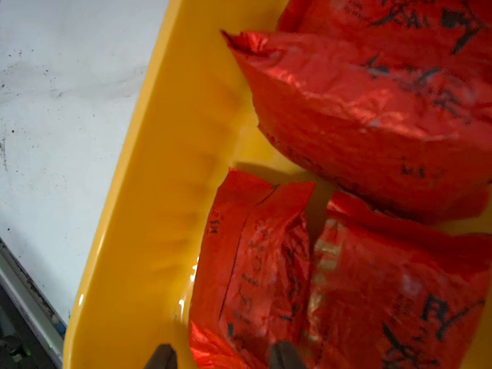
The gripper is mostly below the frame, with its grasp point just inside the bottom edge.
- gripper to the crinkled red sachet at column 249, row 294 move?? left right up down fwd back
(in inches)
- Right by 0.4in, then up by 0.2in, then forward by 0.9in.
